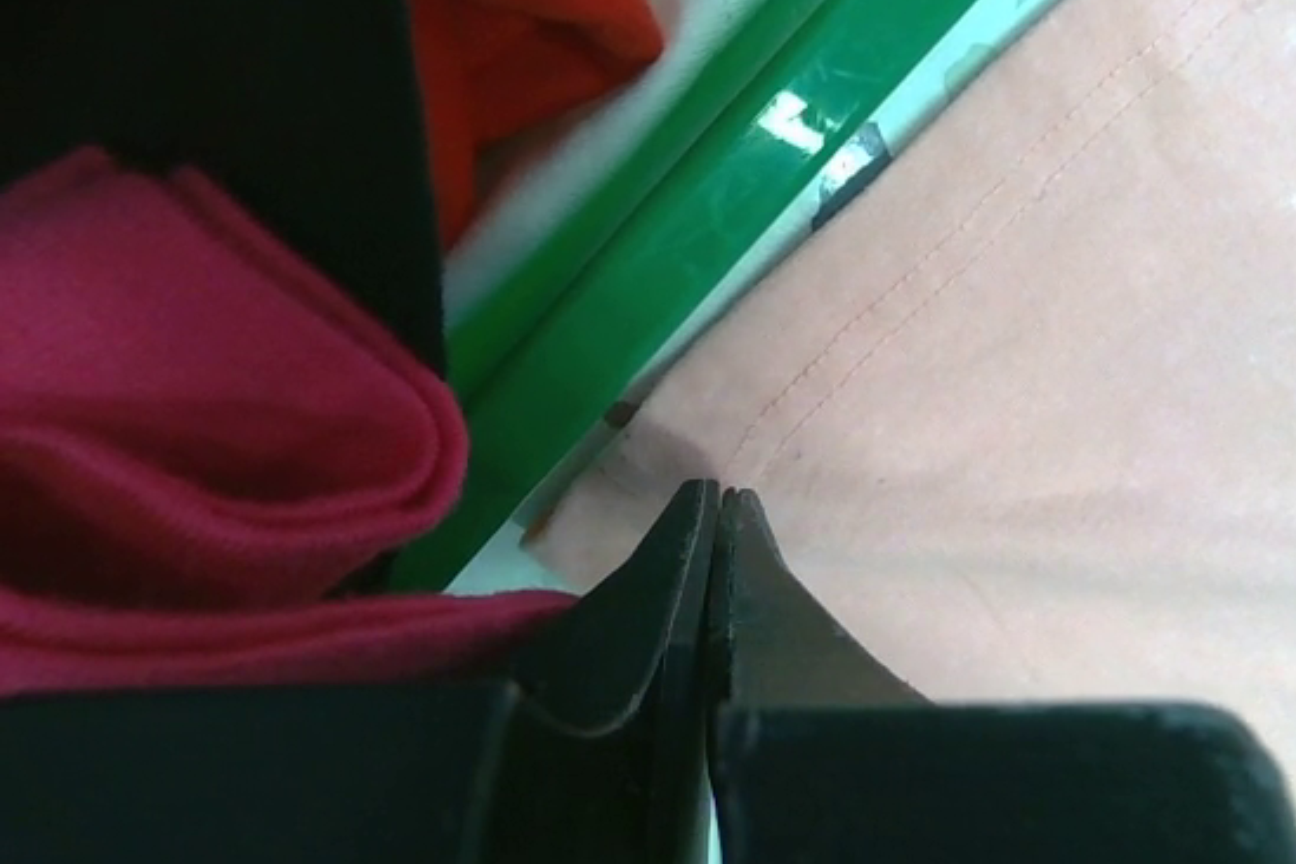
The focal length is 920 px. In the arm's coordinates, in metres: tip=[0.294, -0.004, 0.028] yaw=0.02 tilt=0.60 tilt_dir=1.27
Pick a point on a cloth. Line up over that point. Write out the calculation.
Cloth: at (1124, 402)
Where the gripper would land: (701, 458)
Error right in the image ≈ 0.086 m
Error up in the image ≈ 0.004 m
Image right, in the arm's axes = (cos(yaw), sin(yaw)) = (cos(0.02), sin(0.02)) = (1.000, 0.020)
Image up, in the arm's axes = (-sin(yaw), cos(yaw)) = (-0.020, 1.000)
Move = error right × image right + error up × image up = 0.086 × (1.000, 0.020) + 0.004 × (-0.020, 1.000) = (0.086, 0.006) m
New position = tip + move = (0.294, -0.004) + (0.086, 0.006) = (0.380, 0.002) m
Length of the move = √(0.086² + 0.006²) = 0.086 m
Lined up to begin with (within 0.02 m)? 0.086 ≥ 0.02, so no
